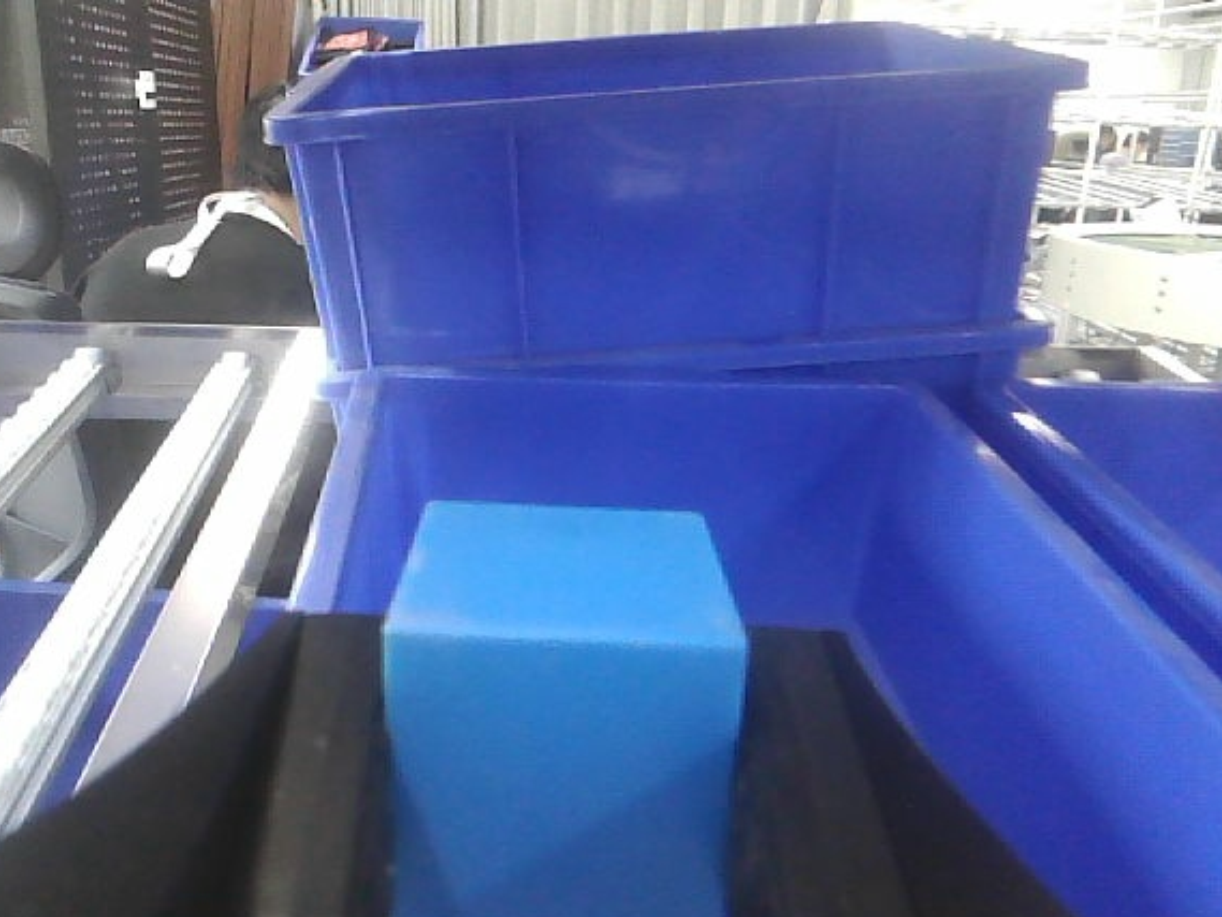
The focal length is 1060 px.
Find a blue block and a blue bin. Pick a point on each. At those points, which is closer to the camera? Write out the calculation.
Blue block: at (565, 643), depth ≈ 10.0 cm
Blue bin: at (752, 187), depth ≈ 61.4 cm
Compare the depths: 10.0 < 61.4
Closer: blue block
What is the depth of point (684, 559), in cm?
11.6
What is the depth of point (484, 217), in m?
0.62
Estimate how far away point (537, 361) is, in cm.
65.4
